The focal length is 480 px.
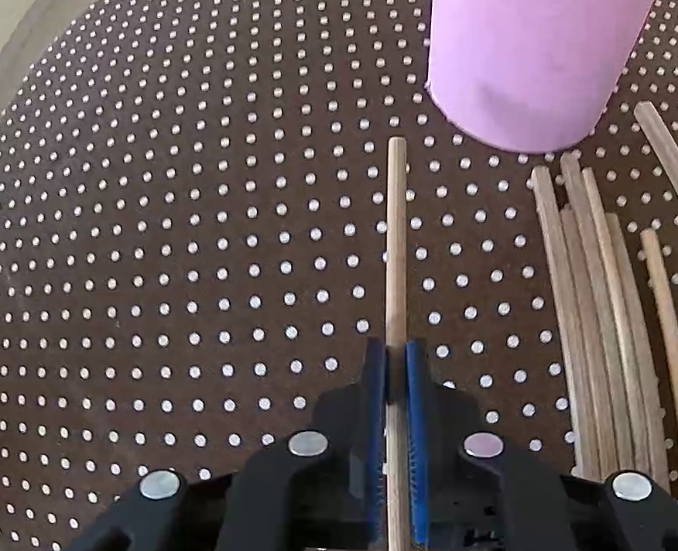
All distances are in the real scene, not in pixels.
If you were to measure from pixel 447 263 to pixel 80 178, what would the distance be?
0.651ft

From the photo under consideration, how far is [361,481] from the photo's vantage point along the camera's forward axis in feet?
0.270

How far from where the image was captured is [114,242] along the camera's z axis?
0.715ft

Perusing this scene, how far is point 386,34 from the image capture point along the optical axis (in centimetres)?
24.3

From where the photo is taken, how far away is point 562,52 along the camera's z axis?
15.1 centimetres

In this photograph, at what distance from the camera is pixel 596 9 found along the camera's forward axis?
0.424 ft

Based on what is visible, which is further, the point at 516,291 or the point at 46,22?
the point at 46,22

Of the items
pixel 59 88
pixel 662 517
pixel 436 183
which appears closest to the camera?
pixel 662 517

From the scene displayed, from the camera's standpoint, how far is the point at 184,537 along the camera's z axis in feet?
0.237

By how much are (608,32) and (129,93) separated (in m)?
0.253

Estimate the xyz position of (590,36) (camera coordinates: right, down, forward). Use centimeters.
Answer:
(8.9, -8.6, 14.1)

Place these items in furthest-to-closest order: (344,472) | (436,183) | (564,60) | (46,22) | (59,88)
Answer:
1. (46,22)
2. (59,88)
3. (436,183)
4. (564,60)
5. (344,472)

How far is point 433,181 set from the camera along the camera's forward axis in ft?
0.680

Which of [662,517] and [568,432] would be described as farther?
[568,432]

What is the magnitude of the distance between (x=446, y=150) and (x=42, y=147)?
23.7 centimetres

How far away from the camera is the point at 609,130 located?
0.203m

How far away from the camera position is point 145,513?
7.2 centimetres

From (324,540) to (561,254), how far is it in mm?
147

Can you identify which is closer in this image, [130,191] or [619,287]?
[619,287]

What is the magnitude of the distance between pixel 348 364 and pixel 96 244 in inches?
5.43

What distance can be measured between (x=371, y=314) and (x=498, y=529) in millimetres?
125

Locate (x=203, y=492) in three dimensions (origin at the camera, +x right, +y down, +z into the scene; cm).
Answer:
(-2.6, 4.1, 8.2)

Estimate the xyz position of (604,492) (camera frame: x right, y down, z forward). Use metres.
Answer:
(0.046, 0.040, 0.071)
